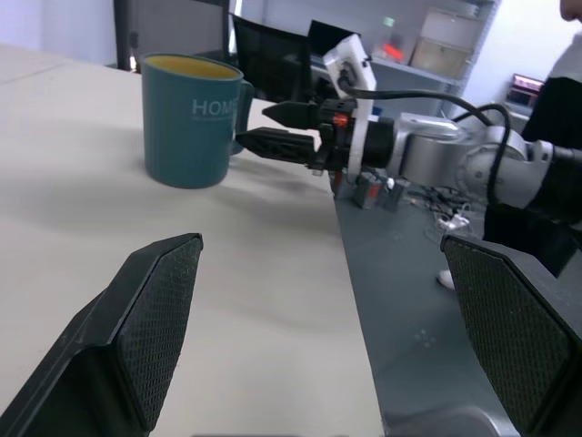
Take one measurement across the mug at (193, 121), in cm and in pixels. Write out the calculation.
True size: about 7.7 cm
Edge pixels: (143, 121), (235, 121)
Size in pixels = 235 - 143 = 92 px
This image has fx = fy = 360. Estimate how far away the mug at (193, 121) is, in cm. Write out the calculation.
Distance from the camera = focal length * true size / size in pixels = 360 * 7.7 / 92 = 30.1 cm
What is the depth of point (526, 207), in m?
0.304
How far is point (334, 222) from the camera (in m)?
0.316
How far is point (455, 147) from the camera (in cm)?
30.8
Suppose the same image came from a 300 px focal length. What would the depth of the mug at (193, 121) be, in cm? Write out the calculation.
Distance from the camera = focal length * true size / size in pixels = 300 * 7.7 / 92 = 25.1 cm
